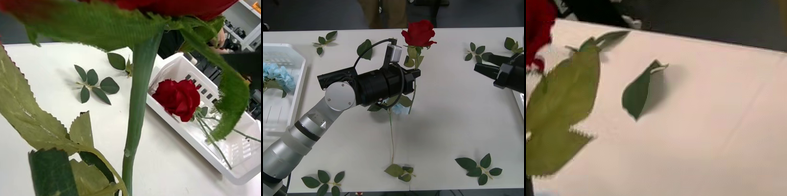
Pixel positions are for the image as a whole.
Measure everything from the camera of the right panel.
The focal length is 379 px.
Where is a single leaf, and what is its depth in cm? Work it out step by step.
Pixel: (643, 88)
Opposite edges: (628, 111), (654, 60)
Apparent span = sqrt((654 - 628)^2 + (111 - 60)^2) = 57 px
Actual span ≈ 9.0 cm
Depth = focal length * actual span / apparent span = 379 * 9.0 / 57 = 59.8 cm
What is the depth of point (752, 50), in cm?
57.6
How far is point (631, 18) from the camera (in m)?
2.361
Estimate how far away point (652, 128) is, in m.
0.546
